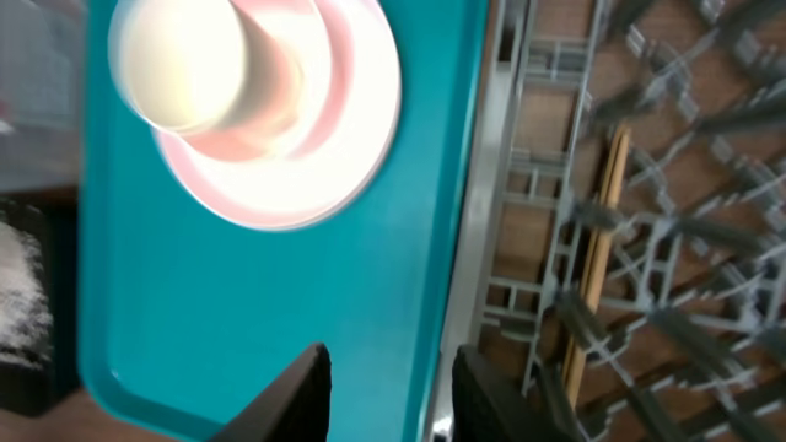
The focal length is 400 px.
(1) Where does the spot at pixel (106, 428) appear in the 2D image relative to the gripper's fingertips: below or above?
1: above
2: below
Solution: 2
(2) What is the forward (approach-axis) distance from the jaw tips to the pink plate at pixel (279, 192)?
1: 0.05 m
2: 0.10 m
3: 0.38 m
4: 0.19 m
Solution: 4
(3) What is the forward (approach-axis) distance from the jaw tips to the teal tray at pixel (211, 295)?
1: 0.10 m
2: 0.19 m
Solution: 2
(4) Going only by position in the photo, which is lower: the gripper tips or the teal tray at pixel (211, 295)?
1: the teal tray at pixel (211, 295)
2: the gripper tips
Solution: 2
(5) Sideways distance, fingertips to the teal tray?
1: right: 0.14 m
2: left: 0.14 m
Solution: 2
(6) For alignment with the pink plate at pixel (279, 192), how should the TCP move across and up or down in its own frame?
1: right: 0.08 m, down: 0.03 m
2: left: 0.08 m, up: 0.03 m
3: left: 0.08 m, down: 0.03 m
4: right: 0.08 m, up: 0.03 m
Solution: 3
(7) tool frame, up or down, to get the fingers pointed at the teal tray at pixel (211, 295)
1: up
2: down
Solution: 2
